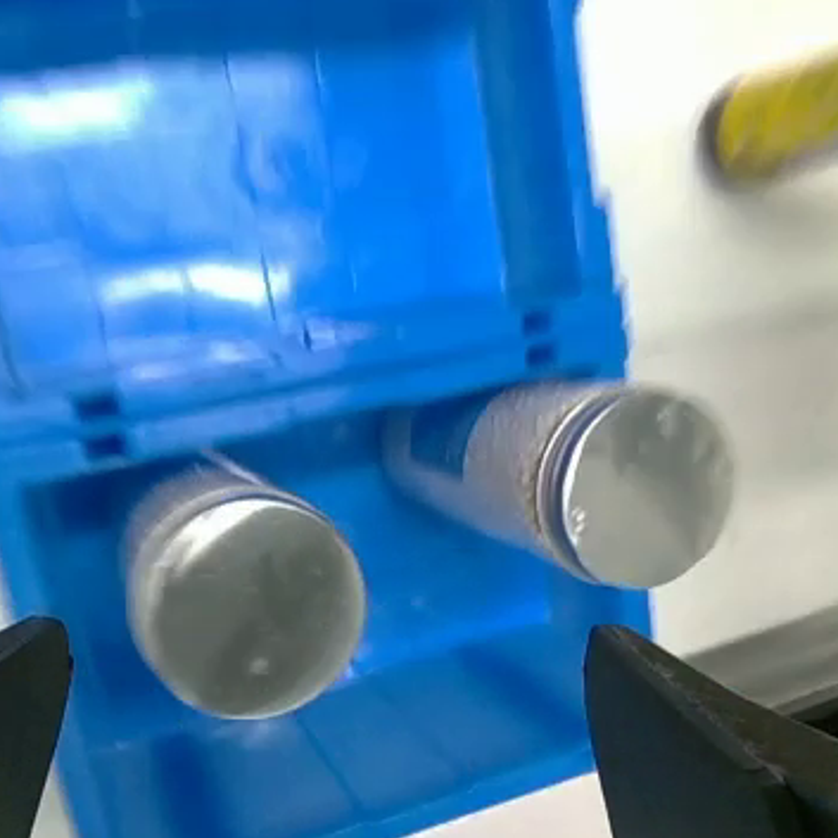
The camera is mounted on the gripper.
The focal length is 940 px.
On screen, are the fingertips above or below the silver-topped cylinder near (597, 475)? The fingertips appear below the silver-topped cylinder near (597, 475) in the photo.
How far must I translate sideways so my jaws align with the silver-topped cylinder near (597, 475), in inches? Approximately 2.8 inches right.
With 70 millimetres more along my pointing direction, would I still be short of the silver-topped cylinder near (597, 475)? Yes
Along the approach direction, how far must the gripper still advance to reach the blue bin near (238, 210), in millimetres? I'd say 245 millimetres.
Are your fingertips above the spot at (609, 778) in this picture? Yes.
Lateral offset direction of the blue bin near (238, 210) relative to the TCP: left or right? From what I can see, left.
